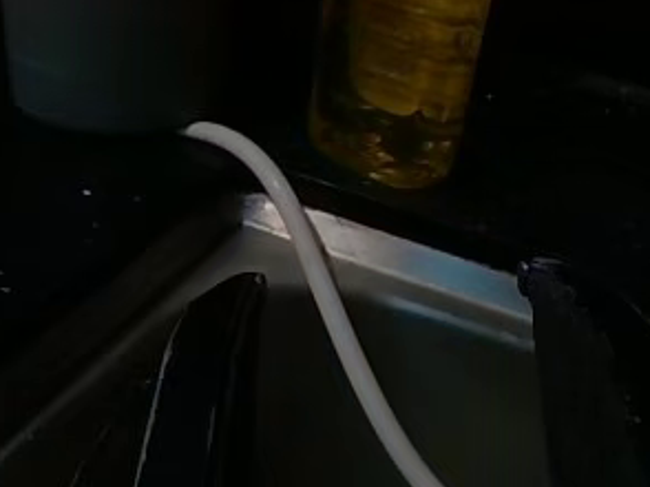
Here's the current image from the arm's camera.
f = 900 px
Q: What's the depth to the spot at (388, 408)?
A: Roughly 0.400 m
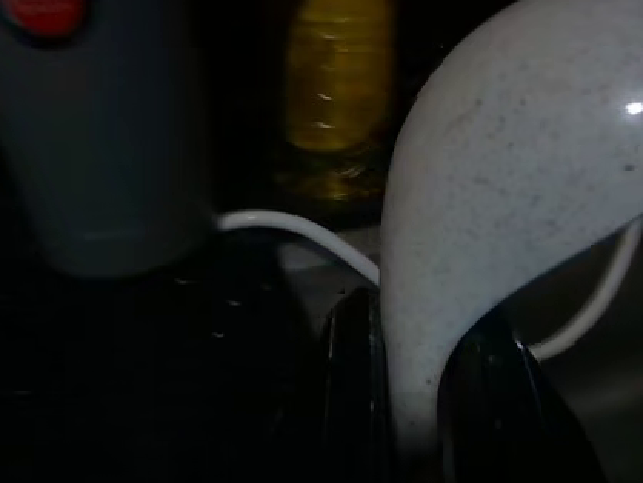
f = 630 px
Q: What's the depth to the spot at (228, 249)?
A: Roughly 0.393 m
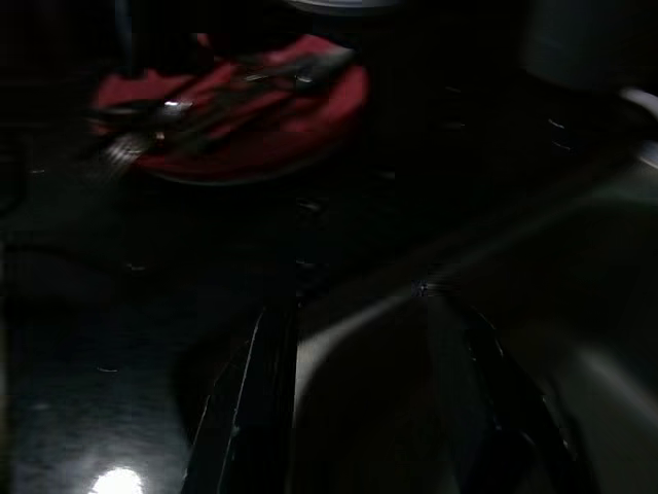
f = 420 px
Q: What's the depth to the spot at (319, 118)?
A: Roughly 0.309 m
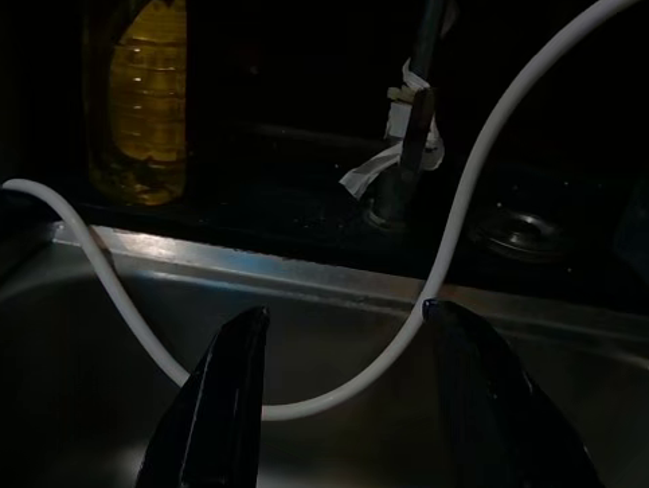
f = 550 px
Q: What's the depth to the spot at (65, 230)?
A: Roughly 0.404 m
